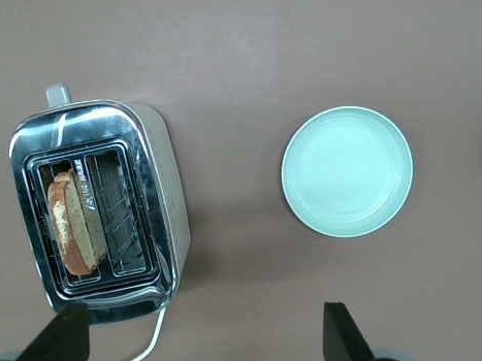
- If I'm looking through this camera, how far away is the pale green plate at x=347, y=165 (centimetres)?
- 61.1 centimetres
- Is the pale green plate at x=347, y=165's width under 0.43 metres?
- Yes
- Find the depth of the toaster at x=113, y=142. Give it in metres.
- 0.425 metres
